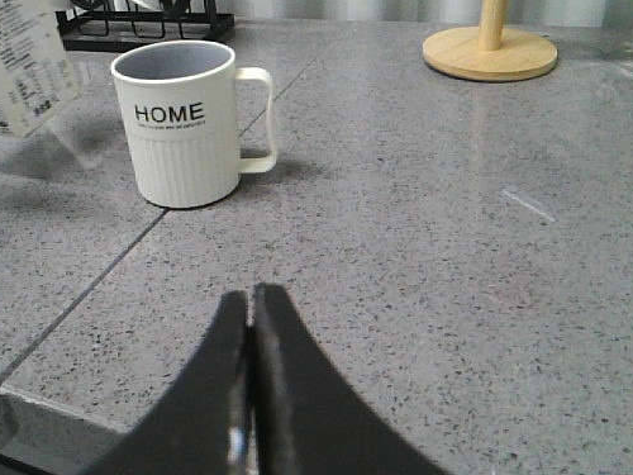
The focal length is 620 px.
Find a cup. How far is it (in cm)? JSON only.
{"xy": [175, 86], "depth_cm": 38.3}
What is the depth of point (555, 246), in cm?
36.8
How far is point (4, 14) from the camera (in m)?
0.420
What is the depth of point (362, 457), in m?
0.065
